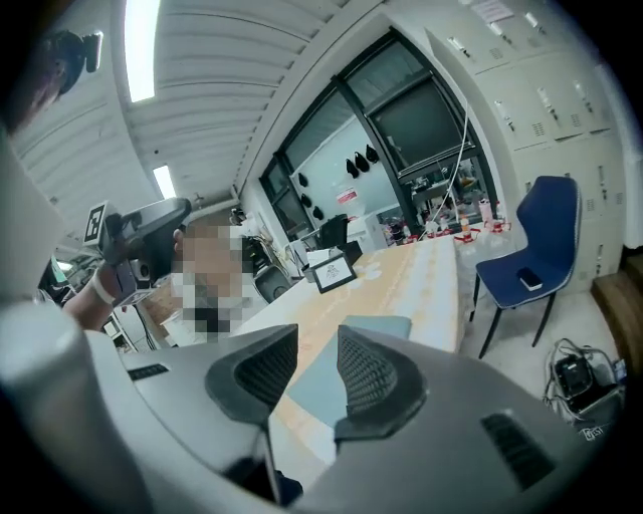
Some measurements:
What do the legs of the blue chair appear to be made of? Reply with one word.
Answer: Metal
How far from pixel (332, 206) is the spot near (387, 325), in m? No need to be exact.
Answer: around 2.3 meters
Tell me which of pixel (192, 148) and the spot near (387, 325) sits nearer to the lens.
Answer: the spot near (387, 325)
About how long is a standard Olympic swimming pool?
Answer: 50 metres
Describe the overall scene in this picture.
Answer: This is a wide-angle indoor view with two dark, textured gripper jaws in the foreground, in front of a long table with a pale patterned covering. A person with a blurred face is on the left, and a blue chair stands to the right near a wall of pale lockers. Dark-framed windows run along the wall behind the table.
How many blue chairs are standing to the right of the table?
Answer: There is one blue chair to the right of the table.
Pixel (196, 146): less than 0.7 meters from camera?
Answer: nope
